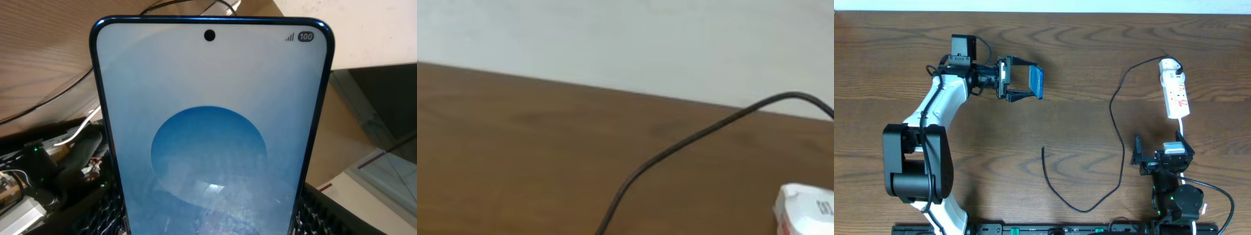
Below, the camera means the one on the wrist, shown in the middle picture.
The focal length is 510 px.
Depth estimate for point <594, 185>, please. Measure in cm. The depth is 43.9 centimetres.
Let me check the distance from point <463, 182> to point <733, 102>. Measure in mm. That's roughly 335 millimetres.
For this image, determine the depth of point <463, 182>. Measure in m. Depth: 0.425 metres.
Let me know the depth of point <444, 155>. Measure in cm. It's roughly 46.0 centimetres from the lens.
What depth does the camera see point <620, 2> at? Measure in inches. 23.0 inches or so.
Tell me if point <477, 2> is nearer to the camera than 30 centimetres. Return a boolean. false
